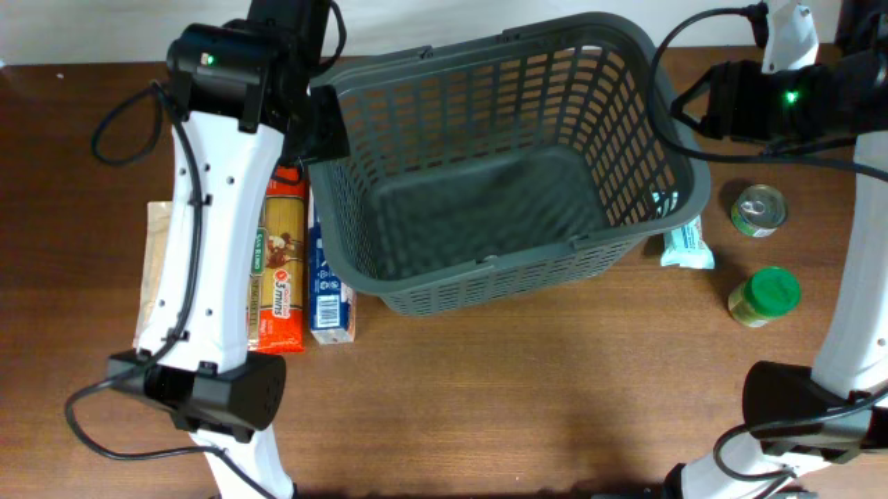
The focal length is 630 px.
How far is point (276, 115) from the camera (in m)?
0.451
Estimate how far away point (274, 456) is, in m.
0.628
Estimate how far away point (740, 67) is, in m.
0.542
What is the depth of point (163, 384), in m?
0.497
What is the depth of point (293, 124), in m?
0.510
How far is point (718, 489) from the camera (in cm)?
61.3
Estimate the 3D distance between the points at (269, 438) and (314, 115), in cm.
30.7
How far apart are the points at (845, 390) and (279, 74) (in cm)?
43.5
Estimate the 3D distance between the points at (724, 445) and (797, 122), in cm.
30.6
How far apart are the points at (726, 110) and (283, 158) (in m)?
0.404
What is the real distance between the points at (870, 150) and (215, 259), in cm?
44.5
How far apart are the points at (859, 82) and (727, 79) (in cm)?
14.3
